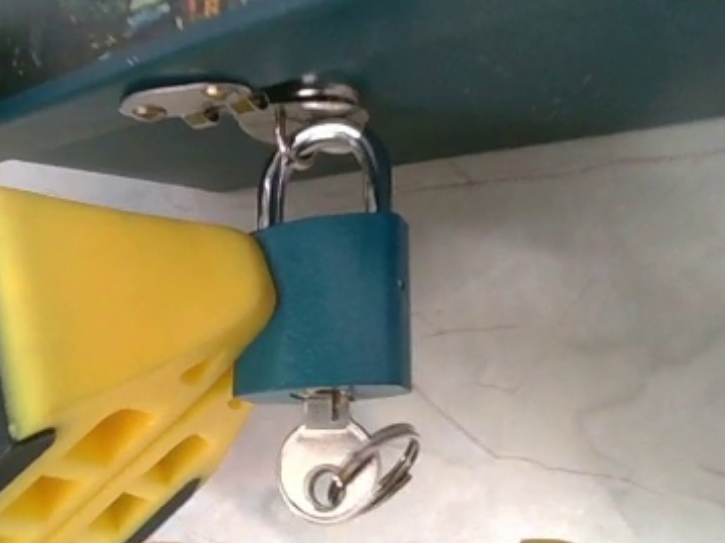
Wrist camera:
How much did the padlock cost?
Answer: The photo can't tell us what the padlock cost.
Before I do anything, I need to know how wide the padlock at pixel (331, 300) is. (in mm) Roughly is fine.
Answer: Approximately 19 mm.
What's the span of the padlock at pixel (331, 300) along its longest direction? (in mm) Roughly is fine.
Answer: Approximately 38 mm.
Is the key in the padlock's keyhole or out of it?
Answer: In the keyhole
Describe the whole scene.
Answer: A teal padlock with a silver shackle hangs from a metal hasp on a dark teal object, with a silver key and ring at its bottom. A yellow gripper finger reaches in from the left beside the lock. Behind them is a pale, marble-like surface with thin reddish veins.
